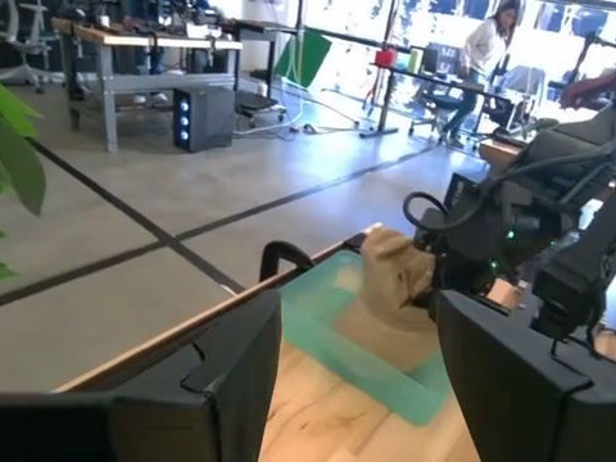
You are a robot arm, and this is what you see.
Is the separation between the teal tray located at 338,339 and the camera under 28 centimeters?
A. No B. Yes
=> A
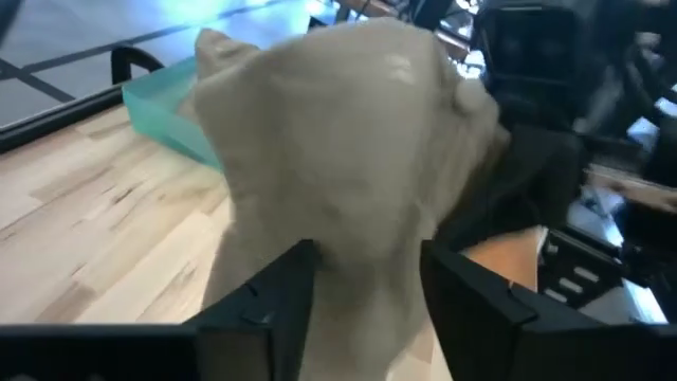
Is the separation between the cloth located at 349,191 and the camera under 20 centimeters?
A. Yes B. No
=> A
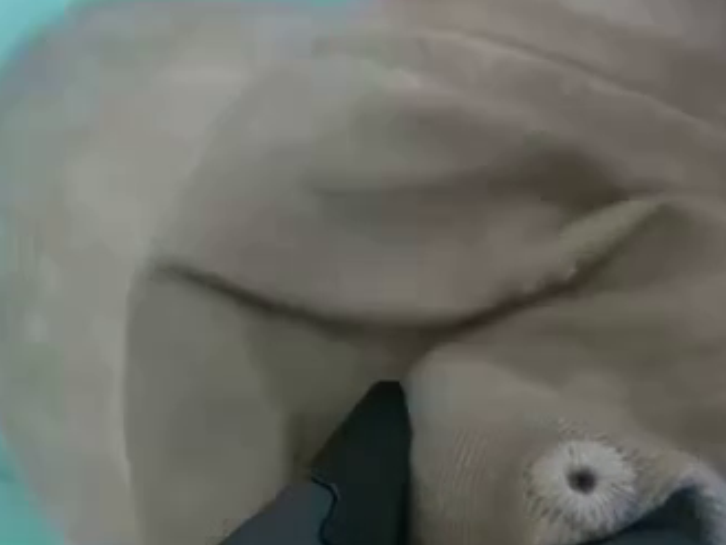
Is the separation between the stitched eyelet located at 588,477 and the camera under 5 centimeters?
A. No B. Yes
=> A
